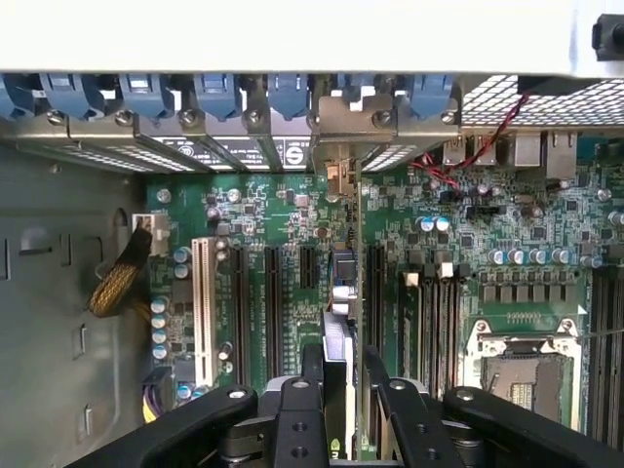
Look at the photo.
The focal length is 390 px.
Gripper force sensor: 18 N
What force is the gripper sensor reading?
The gripper force sensor reads 18 N.

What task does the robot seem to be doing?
Inserting or removing an expansion card

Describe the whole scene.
A black gripper reaches into an open metal computer case and is at a card standing upright on a green circuit board. The board has long slots, small round components and a square socket on the right. Along the top is a row of blue clips above metal slot covers, with thin red wires to the right.

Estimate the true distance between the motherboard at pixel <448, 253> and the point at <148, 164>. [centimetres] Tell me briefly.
As the crow flies, the motherboard at pixel <448, 253> to the point at <148, 164> is 17.3 centimetres.

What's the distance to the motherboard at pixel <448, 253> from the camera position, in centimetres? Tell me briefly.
From where the picture was taken, the motherboard at pixel <448, 253> is about 23.1 centimetres away.

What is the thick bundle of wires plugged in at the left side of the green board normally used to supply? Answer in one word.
Power

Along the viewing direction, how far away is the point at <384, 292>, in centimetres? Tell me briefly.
From where the picture was taken, the point at <384, 292> is about 23.0 centimetres away.

